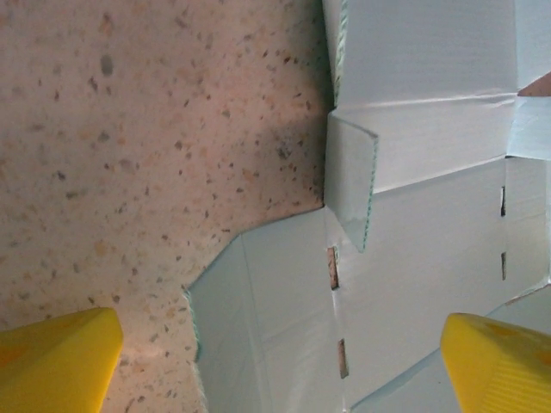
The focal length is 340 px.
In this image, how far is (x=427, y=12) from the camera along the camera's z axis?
0.529 ft

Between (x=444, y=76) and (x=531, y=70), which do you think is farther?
(x=531, y=70)

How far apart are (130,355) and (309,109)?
108 mm

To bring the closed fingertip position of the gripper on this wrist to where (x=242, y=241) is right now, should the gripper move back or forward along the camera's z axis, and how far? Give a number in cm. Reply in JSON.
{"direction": "forward", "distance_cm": 3.0}

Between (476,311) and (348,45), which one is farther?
(476,311)

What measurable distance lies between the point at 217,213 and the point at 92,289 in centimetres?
4.5

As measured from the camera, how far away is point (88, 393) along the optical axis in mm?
80

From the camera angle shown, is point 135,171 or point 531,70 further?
point 531,70

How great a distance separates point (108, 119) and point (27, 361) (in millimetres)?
64

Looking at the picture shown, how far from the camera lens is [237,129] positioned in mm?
117

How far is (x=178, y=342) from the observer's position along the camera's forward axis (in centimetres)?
11.5

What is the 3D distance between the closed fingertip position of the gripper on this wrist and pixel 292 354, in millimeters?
57

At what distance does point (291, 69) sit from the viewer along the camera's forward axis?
12.5 centimetres

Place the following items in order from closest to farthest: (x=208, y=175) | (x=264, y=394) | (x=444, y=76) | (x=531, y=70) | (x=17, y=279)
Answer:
(x=17, y=279) < (x=208, y=175) < (x=264, y=394) < (x=444, y=76) < (x=531, y=70)

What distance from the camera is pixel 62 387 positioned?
0.071 m

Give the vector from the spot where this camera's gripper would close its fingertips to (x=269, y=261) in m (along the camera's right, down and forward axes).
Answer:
(-0.004, -0.012, 0.037)

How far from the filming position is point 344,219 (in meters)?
0.127

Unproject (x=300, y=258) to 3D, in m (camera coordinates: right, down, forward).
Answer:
(0.010, 0.022, 0.138)

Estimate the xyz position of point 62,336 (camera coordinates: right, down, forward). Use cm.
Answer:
(-4.7, 2.9, 7.3)

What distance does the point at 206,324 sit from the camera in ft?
0.391

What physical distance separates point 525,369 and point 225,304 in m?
0.089

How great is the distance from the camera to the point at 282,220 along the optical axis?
132 millimetres

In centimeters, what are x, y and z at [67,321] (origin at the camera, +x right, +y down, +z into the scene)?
(-5.1, 2.8, 8.1)

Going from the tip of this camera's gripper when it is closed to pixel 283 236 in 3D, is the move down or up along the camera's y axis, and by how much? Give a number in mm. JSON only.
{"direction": "up", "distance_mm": 22}

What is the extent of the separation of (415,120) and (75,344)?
164mm

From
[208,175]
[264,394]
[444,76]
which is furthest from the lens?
[444,76]

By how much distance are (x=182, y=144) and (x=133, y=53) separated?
0.096ft
